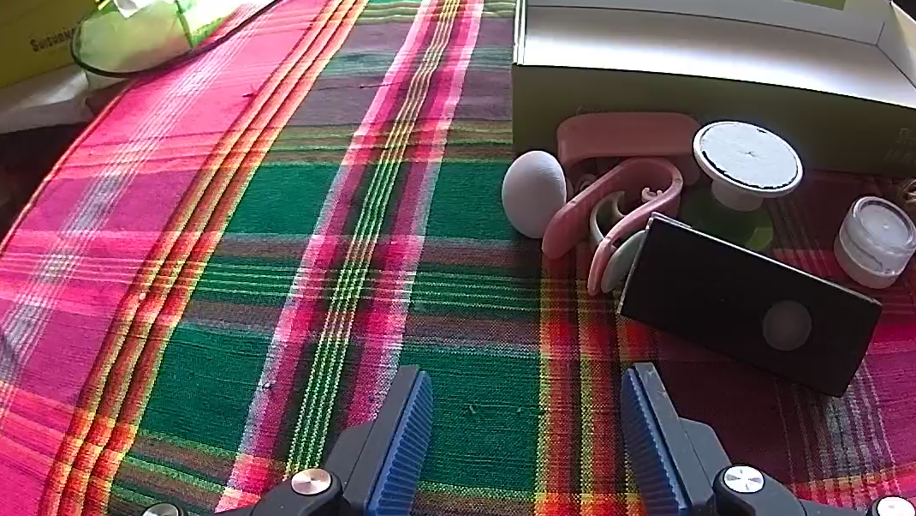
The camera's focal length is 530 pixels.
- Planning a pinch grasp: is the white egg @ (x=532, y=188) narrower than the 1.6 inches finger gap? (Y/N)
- Y
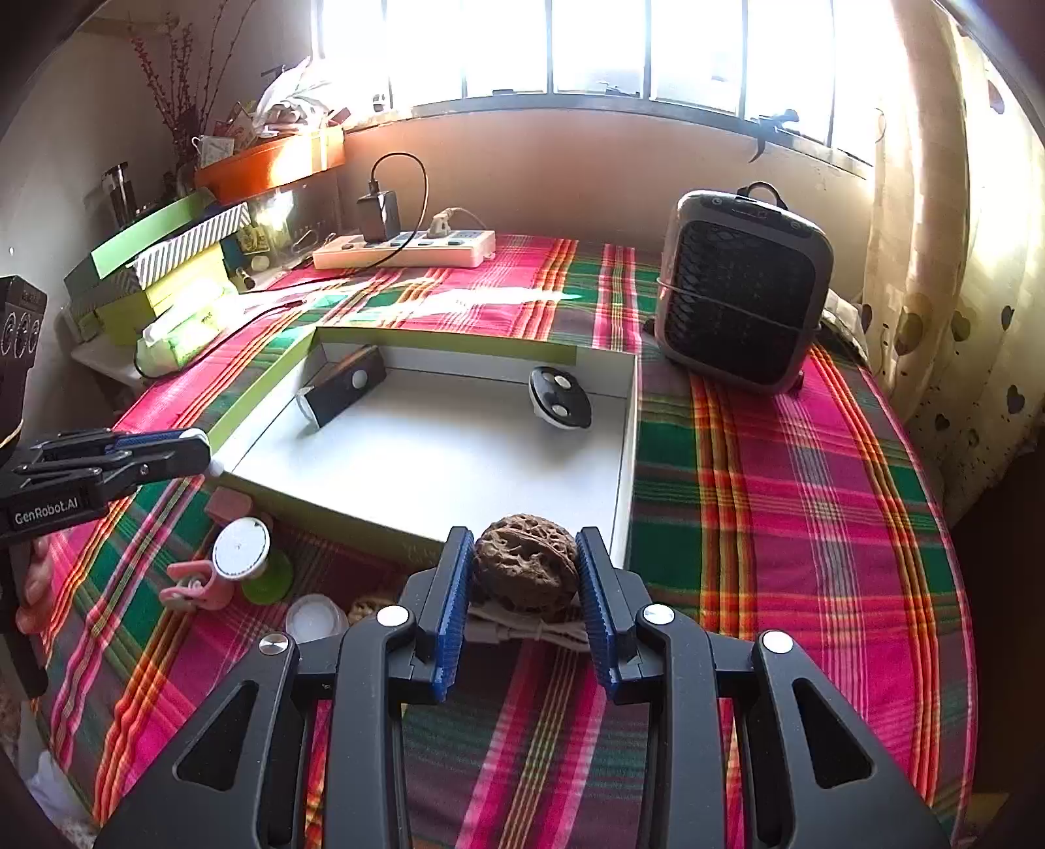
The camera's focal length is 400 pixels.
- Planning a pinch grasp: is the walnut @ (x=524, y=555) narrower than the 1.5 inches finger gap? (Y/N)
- Y
